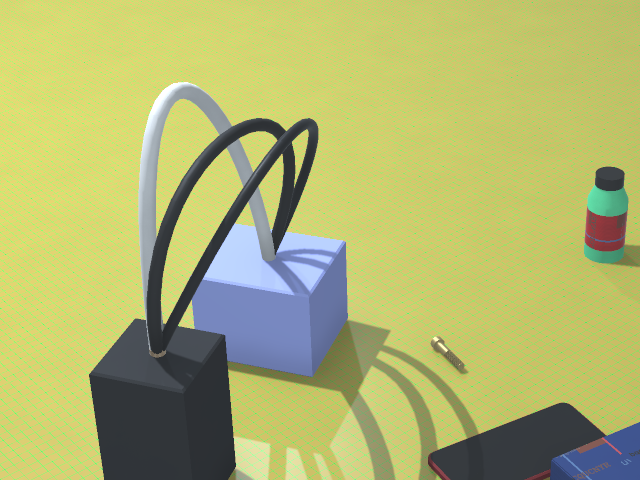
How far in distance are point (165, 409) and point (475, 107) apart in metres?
0.853

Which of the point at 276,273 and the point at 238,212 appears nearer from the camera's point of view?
the point at 238,212

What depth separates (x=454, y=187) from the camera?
1674mm

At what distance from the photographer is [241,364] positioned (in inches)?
54.56

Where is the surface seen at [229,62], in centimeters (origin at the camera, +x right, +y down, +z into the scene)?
(-12.8, -25.0, 200.4)

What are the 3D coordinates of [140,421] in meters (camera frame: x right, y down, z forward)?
(-0.145, 0.146, 1.145)

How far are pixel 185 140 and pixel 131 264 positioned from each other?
0.296m

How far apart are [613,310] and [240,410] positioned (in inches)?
15.78

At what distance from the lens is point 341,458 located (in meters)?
1.260

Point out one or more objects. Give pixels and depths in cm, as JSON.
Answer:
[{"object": "phone", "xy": [516, 447], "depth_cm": 125.2}]

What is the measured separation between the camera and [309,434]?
129.0 centimetres

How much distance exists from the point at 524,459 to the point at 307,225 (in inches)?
18.40

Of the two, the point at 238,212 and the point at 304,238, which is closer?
the point at 238,212

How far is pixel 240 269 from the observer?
4.451ft

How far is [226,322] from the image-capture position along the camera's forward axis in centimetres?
136.4

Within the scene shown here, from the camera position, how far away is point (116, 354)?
1157mm

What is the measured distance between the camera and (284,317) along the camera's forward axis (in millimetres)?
1336

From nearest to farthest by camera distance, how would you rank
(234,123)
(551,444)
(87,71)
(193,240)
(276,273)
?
1. (551,444)
2. (276,273)
3. (193,240)
4. (234,123)
5. (87,71)
